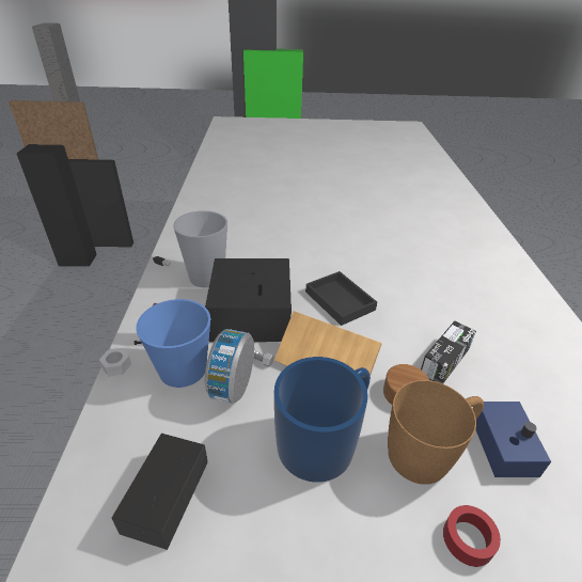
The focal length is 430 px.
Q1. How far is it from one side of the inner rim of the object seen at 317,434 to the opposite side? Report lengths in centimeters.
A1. roughly 8.3 centimetres

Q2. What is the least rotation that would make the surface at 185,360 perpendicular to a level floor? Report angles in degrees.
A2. roughly 9°

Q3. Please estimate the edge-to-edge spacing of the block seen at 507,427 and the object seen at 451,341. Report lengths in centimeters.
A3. roughly 5.2 centimetres

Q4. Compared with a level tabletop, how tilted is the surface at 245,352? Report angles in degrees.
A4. roughly 88°

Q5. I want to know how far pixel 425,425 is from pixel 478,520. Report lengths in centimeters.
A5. roughly 10.9 centimetres

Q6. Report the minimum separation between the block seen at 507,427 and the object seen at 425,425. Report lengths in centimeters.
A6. roughly 0.9 centimetres

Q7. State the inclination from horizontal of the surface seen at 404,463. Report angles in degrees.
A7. roughly 83°

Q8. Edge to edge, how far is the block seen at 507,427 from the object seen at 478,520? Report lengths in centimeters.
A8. roughly 5.6 centimetres

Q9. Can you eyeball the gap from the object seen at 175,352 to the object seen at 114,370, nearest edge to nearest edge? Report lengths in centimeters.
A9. roughly 3.6 centimetres

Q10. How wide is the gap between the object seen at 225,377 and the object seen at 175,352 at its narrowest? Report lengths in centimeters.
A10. roughly 1.4 centimetres

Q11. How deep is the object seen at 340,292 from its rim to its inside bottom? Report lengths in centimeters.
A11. roughly 1.3 centimetres

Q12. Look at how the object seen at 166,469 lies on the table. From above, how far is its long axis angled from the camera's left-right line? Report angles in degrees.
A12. roughly 75°

